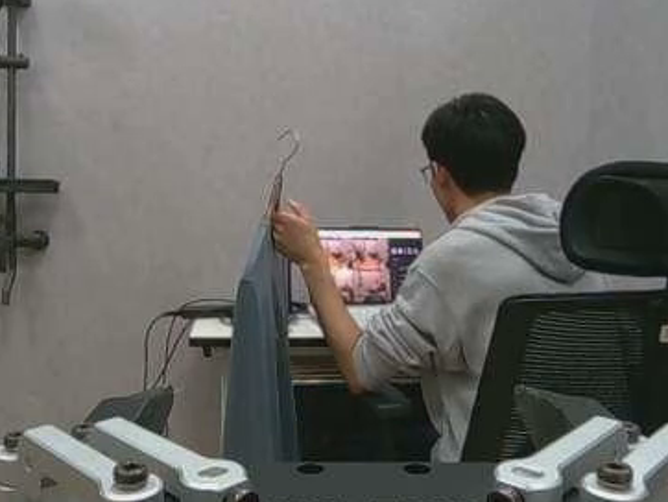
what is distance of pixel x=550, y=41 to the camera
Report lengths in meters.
2.32 meters.
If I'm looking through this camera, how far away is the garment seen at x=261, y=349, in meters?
Maybe 1.18 meters.
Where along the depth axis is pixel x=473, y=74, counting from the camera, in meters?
Approximately 2.30 meters.
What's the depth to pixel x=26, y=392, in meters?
It's roughly 2.20 meters from the lens.
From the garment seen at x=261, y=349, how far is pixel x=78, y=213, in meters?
1.23 meters or so.
